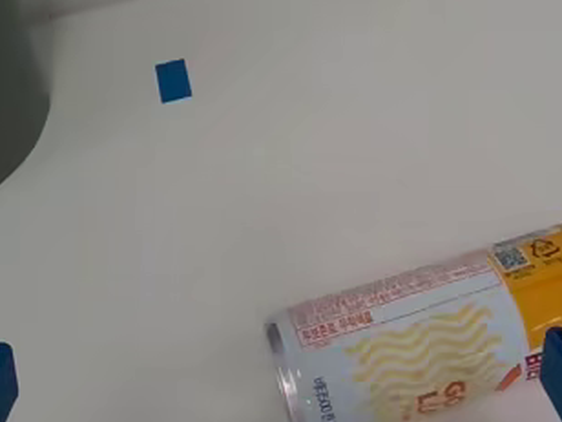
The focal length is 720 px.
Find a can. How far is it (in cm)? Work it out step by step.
Position in the image: (457, 337)
Edge pixels: (434, 265), (477, 399)
Size in the image = sqrt((477 - 434)^2 + (399 - 265)^2) = 141 px
Physical size ≈ 5.0 cm
Depth = focal length * physical size / size in the image = 720 * 5.0 / 141 = 25.5 cm
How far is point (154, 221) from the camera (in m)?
0.362
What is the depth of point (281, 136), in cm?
39.6
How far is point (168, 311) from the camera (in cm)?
32.5
